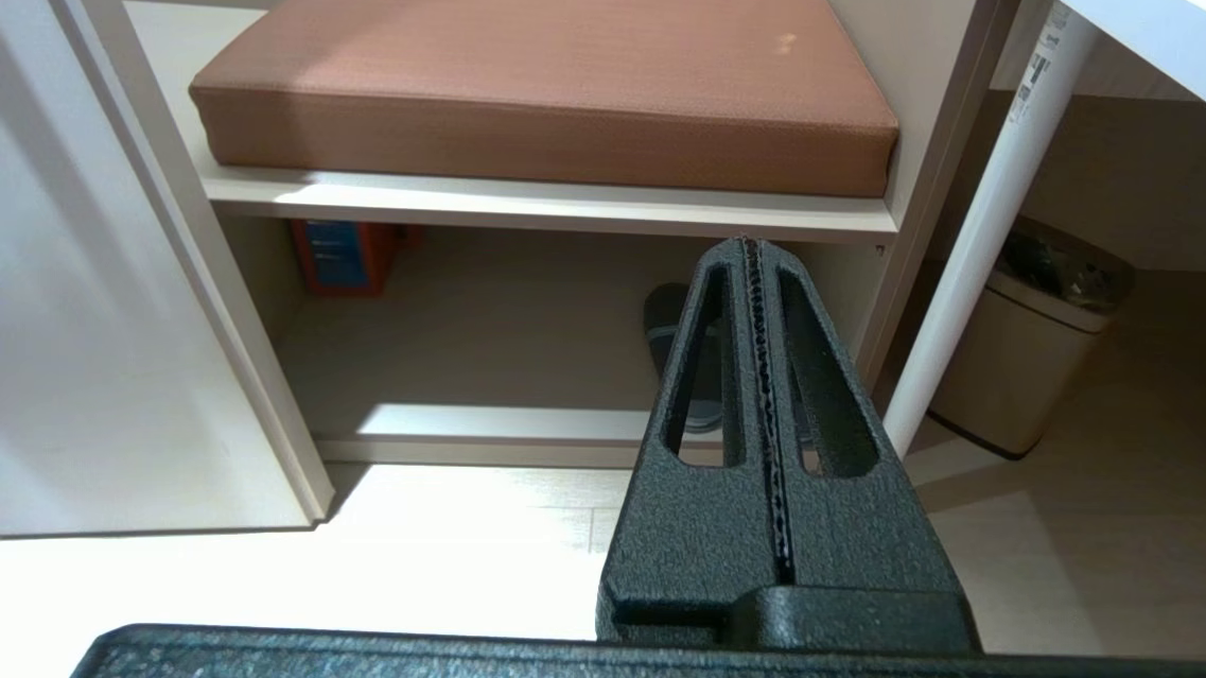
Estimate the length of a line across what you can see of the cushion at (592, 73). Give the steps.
Actual size ≈ 64.8 cm
Edge pixels: (217, 55), (875, 87)
Size in pixels = √((875 − 217)² + (87 − 55)²) = 659 px
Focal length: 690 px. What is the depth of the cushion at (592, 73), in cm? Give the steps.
Depth = focal length × actual size ÷ size in pixels = 690 × 64.8 ÷ 659 = 67.8 cm
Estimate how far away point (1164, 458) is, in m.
1.009
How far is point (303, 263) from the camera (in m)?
1.007
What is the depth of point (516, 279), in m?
1.090
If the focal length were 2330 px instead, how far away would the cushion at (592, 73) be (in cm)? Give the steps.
Depth = focal length × actual size ÷ size in pixels = 2330 × 64.8 ÷ 659 = 229.1 cm
